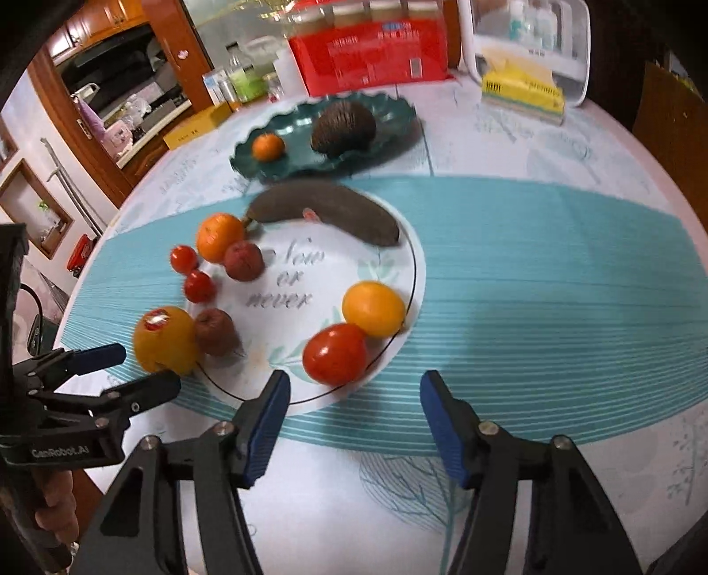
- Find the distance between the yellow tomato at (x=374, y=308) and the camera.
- 143 mm
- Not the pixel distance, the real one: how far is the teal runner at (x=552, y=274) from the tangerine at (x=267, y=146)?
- 320 mm
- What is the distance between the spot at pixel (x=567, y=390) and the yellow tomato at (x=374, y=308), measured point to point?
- 129 mm
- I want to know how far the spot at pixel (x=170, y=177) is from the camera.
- 401 mm
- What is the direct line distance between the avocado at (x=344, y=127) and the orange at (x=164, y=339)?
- 237 mm
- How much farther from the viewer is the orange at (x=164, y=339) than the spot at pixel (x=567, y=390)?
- 25 mm
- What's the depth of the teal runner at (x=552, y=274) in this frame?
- 156 mm
